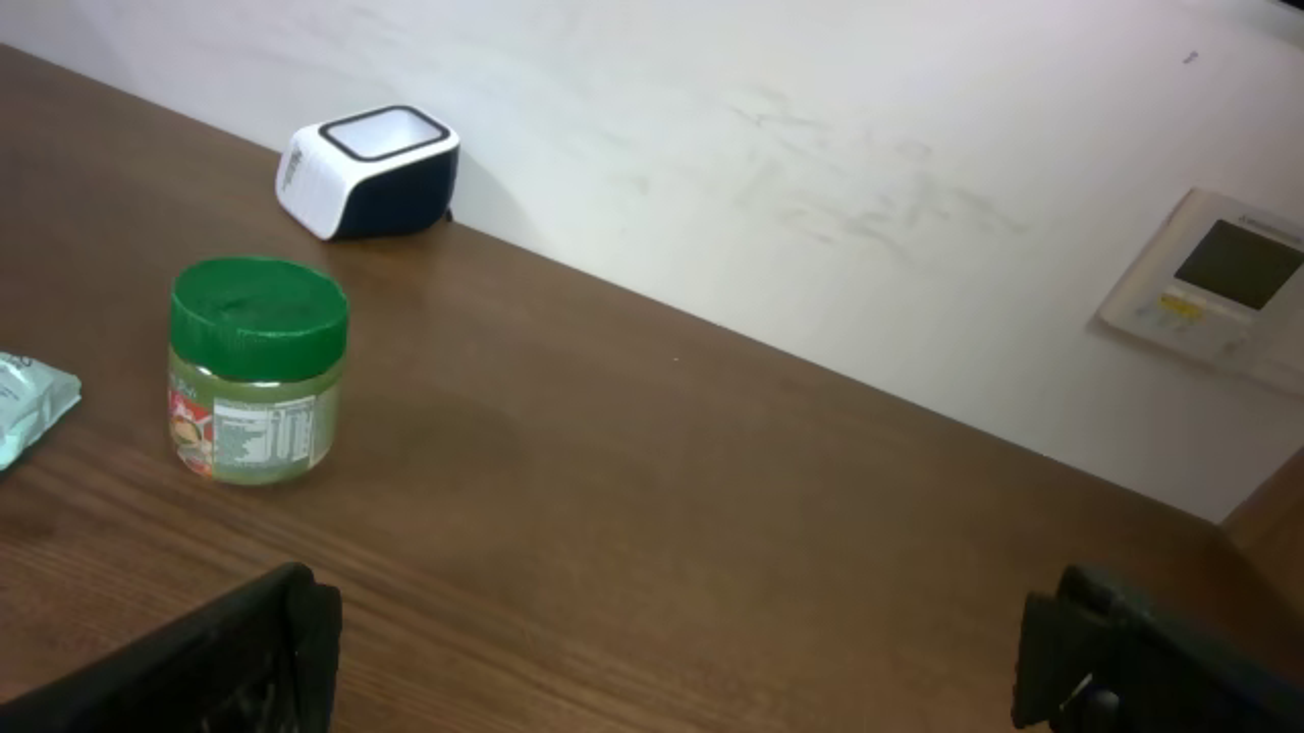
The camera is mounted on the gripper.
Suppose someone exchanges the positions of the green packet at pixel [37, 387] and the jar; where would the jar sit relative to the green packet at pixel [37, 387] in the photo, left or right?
Left.
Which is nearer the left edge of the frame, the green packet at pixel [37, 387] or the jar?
The green packet.
